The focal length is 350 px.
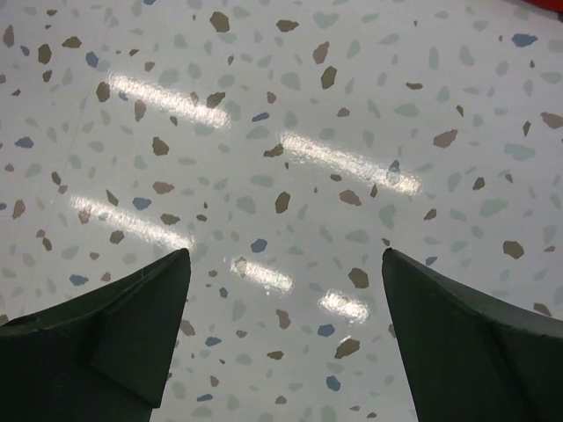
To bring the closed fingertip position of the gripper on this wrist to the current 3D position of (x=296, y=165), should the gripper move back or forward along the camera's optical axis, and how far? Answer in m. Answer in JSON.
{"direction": "forward", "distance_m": 0.167}

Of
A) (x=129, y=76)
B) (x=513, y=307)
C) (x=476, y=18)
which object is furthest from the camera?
(x=129, y=76)

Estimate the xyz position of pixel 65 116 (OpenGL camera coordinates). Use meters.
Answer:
(-0.219, 0.098, -0.335)

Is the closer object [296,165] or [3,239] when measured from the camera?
[296,165]

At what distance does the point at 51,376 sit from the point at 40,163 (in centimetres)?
35.4

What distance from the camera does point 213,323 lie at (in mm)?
332

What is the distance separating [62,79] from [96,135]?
0.214ft

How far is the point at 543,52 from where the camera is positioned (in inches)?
11.45

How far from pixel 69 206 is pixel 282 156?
0.217 metres

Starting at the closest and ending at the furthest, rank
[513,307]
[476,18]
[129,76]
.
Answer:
[513,307]
[476,18]
[129,76]

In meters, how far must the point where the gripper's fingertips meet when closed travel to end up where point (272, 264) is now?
0.177

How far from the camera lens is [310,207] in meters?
0.317

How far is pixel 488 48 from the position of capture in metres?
0.295

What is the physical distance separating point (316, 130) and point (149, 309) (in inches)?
9.56

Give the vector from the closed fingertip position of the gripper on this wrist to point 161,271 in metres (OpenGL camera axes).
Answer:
(-0.042, -0.001, 0.033)

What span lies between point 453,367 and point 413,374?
0.030 m

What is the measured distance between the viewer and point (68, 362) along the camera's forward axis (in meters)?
0.067

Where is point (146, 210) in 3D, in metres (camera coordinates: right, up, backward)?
(-0.137, 0.006, -0.333)

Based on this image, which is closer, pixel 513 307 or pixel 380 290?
pixel 513 307

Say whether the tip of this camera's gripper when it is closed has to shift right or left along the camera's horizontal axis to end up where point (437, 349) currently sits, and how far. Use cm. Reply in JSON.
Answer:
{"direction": "right", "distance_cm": 4.3}

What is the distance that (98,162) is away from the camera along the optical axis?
0.335 meters

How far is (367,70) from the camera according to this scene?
30.6 cm

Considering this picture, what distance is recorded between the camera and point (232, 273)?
32.8cm

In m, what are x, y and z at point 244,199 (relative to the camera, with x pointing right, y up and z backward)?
(-0.041, 0.016, -0.323)

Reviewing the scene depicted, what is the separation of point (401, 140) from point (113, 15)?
29.4 centimetres

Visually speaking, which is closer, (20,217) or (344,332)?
(344,332)

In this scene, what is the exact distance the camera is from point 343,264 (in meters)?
0.318
